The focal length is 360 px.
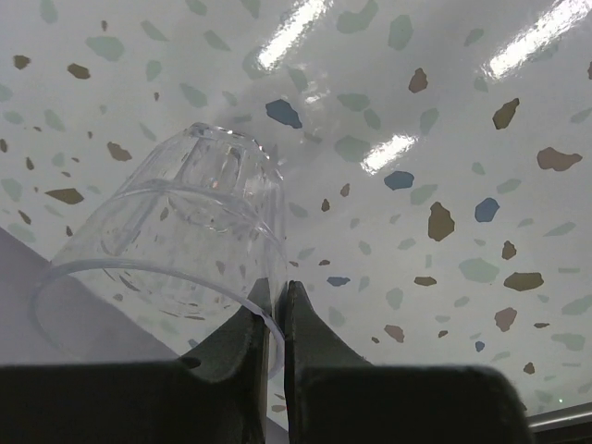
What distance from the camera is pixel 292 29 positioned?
0.561ft

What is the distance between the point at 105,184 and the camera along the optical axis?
25.0 centimetres

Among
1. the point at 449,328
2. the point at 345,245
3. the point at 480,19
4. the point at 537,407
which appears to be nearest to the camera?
the point at 480,19

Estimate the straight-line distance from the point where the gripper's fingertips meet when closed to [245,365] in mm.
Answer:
79

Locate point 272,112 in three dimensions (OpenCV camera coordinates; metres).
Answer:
(-0.016, -0.061, 0.196)

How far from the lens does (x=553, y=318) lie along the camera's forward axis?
9.05 inches

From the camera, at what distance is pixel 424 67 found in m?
0.168

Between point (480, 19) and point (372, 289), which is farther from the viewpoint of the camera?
point (372, 289)

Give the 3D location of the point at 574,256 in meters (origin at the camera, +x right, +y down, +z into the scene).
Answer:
(0.156, 0.018, 0.203)

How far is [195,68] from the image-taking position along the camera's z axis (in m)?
0.191

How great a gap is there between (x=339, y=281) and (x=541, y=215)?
127mm

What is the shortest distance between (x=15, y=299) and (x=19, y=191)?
10.5 cm

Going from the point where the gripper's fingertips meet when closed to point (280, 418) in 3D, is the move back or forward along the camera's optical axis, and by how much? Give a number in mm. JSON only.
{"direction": "back", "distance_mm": 96}

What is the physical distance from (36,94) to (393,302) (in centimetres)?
26.8

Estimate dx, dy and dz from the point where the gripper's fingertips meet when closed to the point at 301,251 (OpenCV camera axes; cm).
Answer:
(0.8, -0.7, 9.6)

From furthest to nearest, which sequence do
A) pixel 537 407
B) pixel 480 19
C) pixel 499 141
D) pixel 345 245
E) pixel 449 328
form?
pixel 537 407 → pixel 449 328 → pixel 345 245 → pixel 499 141 → pixel 480 19

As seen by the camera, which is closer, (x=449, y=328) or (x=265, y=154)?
(x=265, y=154)

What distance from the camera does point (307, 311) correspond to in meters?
0.105

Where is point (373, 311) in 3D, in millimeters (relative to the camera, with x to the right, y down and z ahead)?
(52, 62, 261)

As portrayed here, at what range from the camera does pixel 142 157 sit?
22.9 centimetres

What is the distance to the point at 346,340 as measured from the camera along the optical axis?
0.935 ft

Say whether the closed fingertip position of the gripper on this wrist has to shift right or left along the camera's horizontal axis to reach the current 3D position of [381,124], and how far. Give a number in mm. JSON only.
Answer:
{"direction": "right", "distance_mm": 49}

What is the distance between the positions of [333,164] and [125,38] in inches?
5.13

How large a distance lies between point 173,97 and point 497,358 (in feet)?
0.918

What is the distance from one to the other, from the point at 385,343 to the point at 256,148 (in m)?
0.177

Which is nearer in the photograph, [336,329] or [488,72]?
[488,72]

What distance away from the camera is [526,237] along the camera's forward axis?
0.667 feet
